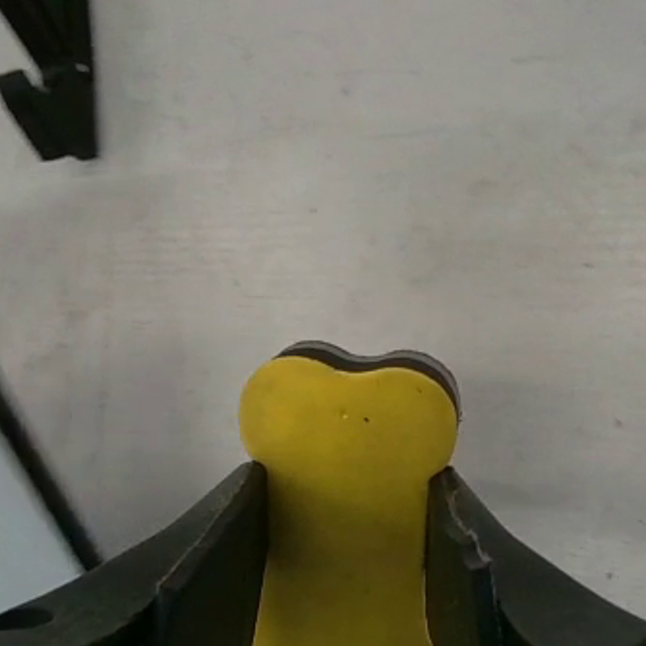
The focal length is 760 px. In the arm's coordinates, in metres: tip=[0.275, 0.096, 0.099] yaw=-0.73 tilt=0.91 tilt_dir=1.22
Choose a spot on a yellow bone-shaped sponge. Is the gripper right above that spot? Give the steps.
Yellow bone-shaped sponge: pixel (351, 434)
Spot straight below the gripper: (347, 482)
Offset right in the picture ≈ 0.006 m
Offset up in the picture ≈ 0.011 m
Picture right, in the arm's axes = (cos(yaw), sin(yaw)) = (cos(-0.73), sin(-0.73)) = (0.745, -0.667)
Picture up, in the arm's axes = (-sin(yaw), cos(yaw)) = (0.667, 0.745)
Move = offset right * picture right + offset up * picture up = 0.006 * (0.745, -0.667) + 0.011 * (0.667, 0.745) = (0.012, 0.004) m
Goal = tip + move = (0.275, 0.096) + (0.012, 0.004) = (0.287, 0.100) m
Length of the move = sqrt(0.012^2 + 0.004^2) = 0.013 m
Lined up (within 0.02 m)? 0.013 < 0.02, so yes
